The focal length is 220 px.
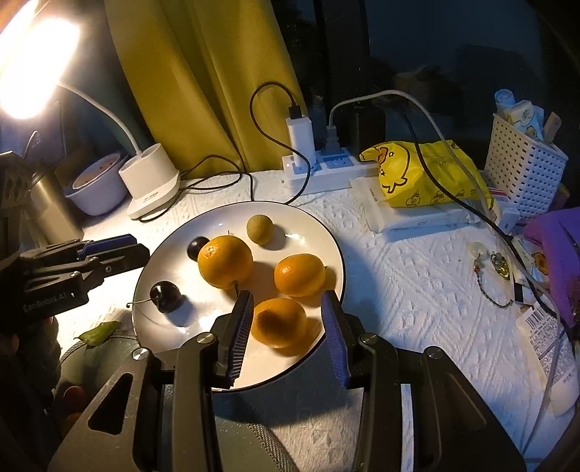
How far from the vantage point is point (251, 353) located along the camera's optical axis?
0.140 metres

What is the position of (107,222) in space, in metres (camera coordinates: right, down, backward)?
(-0.321, -0.028, -0.307)

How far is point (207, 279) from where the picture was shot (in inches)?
6.48

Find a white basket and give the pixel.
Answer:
[522, 170]

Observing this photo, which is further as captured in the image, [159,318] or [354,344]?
[159,318]

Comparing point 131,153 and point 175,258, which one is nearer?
point 175,258

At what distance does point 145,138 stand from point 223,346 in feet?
1.262

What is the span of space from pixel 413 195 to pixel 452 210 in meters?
0.055

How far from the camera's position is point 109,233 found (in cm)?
28.3

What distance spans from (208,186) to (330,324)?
300 millimetres

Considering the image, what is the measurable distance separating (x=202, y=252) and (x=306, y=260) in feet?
0.258

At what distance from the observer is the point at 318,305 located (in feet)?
0.510

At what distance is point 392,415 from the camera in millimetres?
40

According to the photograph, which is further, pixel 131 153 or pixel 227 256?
pixel 131 153

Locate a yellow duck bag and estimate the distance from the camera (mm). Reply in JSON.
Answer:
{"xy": [421, 174], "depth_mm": 167}

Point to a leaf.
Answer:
(98, 332)

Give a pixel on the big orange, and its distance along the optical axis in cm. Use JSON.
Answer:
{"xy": [225, 261], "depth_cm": 15.8}

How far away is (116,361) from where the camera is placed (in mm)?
136

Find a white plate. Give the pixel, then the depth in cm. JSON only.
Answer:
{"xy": [319, 232], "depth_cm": 18.5}

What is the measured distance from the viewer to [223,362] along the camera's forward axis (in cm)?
6.9

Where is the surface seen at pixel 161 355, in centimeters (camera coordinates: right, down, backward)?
(-4.9, 4.6, -6.8)

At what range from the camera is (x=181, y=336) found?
152mm

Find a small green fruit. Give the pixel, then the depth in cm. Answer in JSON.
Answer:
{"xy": [259, 228], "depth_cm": 20.0}
